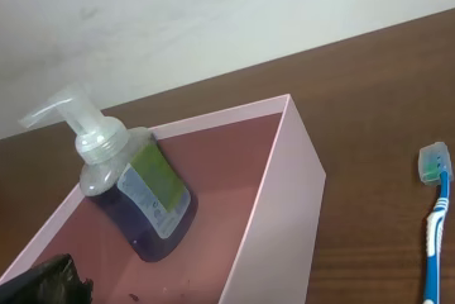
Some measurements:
fingertips to the blue toothbrush at pixel column 435, row 169: 10.2 in.
the bottle at pixel column 132, row 184 left-right relation to gripper: Left.
